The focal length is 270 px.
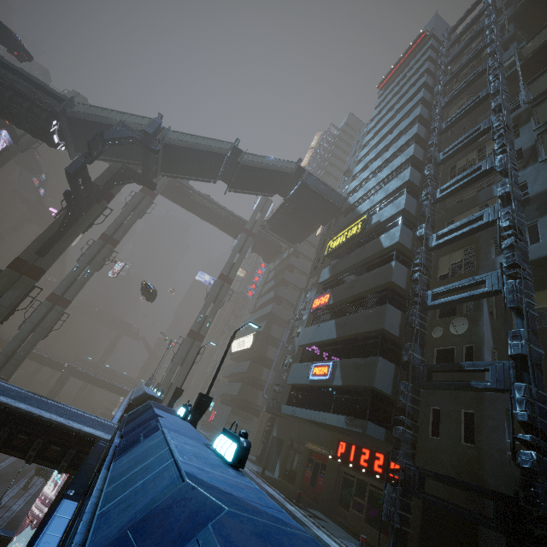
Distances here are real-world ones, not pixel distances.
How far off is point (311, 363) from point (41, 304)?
30346 millimetres

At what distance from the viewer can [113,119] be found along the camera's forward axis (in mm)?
22984

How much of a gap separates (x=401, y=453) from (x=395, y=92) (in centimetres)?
3873

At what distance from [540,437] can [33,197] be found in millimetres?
82580

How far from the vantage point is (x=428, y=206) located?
17.7 m

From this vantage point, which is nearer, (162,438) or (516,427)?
(162,438)

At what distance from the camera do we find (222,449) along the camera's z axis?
4.74 m

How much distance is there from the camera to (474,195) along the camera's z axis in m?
17.6

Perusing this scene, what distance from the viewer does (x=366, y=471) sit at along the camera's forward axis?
13.7 m

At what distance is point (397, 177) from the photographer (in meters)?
21.4

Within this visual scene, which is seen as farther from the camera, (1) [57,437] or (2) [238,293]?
(2) [238,293]

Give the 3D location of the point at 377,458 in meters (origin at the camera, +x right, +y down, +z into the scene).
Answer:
(5.27, 9.40, 13.89)

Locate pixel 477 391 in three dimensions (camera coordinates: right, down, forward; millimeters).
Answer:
(7599, 4381, 10195)

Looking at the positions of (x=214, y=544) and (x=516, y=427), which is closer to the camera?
(x=214, y=544)

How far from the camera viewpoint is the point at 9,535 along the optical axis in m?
15.6

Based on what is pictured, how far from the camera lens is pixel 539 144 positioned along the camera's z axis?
15258 millimetres

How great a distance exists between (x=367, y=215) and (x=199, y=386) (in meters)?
62.7

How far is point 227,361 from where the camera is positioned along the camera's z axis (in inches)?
2440

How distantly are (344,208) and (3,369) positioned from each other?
3776 cm

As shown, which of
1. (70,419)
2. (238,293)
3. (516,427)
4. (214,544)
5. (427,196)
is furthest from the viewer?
(238,293)

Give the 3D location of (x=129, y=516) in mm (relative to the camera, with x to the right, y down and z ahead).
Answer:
(-1348, 2276, 2561)

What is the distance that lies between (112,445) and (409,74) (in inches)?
1681

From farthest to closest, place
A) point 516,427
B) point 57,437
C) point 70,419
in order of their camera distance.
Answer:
1. point 70,419
2. point 57,437
3. point 516,427
